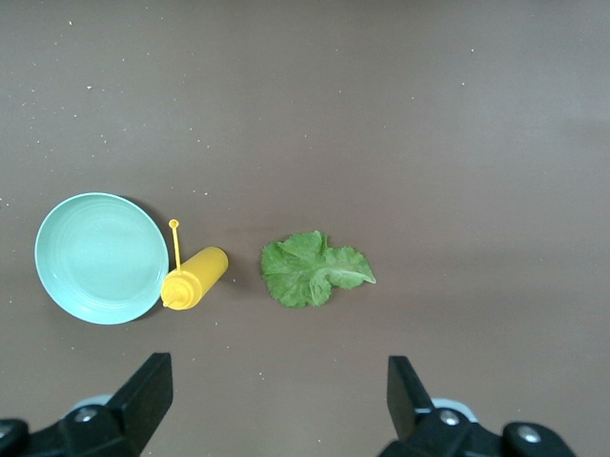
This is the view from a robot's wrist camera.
Which would a vertical shutter slit moving right-to-left across the frame expose first, the yellow squeeze bottle at column 193, row 278 or the green lettuce leaf? -> the green lettuce leaf
Going left to right through the image, is the green lettuce leaf the first of the green lettuce leaf and the yellow squeeze bottle at column 193, row 278 you would count? -> no
